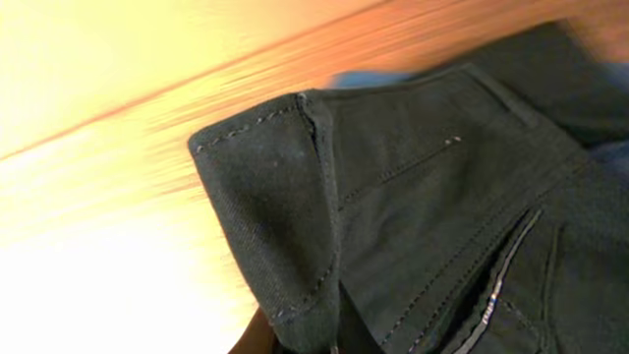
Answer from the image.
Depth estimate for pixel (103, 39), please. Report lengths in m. Around 0.344 m.
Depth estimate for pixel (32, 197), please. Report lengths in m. Around 0.312 m.
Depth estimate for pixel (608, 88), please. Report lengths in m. Around 0.233 m.
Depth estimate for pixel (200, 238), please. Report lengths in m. Around 0.272 m.
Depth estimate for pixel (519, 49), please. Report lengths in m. Around 0.250 m.
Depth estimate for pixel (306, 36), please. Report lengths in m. Around 0.332 m.
